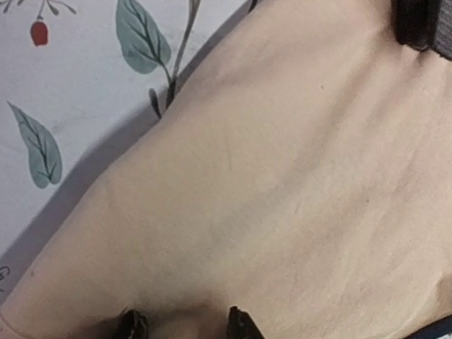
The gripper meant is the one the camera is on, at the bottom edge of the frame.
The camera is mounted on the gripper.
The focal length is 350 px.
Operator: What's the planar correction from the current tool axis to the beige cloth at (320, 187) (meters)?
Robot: Right 0.042 m, then up 0.031 m
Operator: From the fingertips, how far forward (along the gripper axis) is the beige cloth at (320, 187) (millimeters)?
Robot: 28 mm
